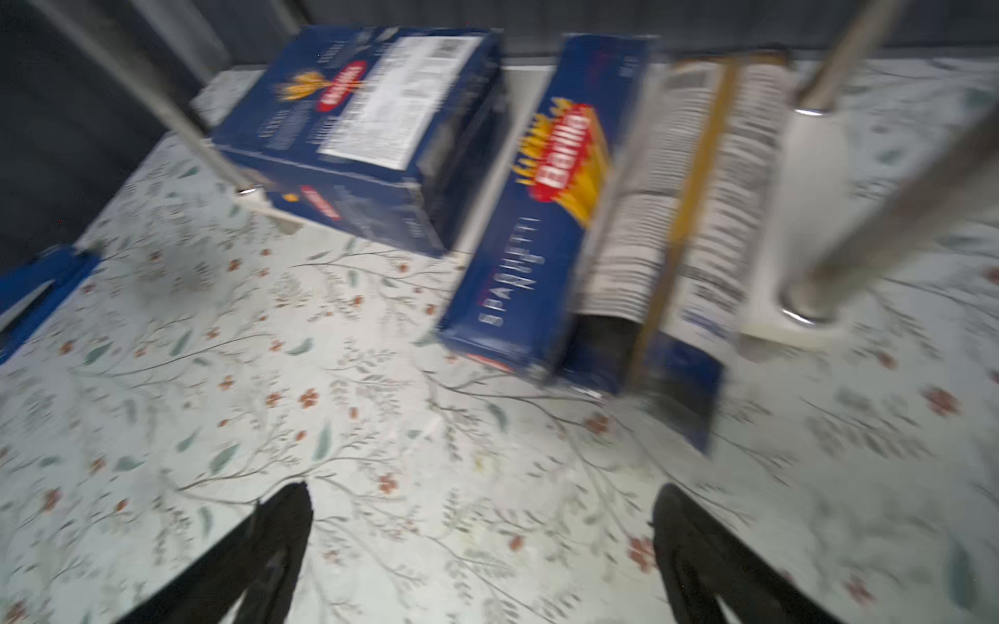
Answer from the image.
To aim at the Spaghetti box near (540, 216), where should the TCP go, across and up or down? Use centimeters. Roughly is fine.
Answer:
Correction is 4 cm to the right and 4 cm up.
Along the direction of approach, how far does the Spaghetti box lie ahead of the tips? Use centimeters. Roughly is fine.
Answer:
Around 15 cm to go.
